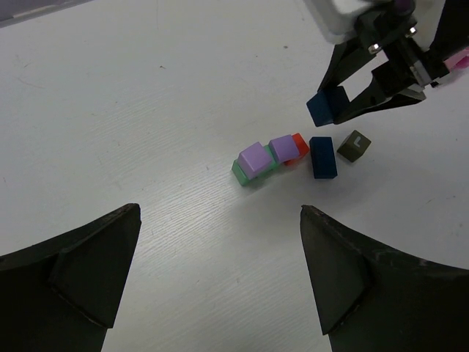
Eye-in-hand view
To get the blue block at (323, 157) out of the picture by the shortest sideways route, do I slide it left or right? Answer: Right.
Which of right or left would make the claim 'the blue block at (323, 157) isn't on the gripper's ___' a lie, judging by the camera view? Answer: Right.
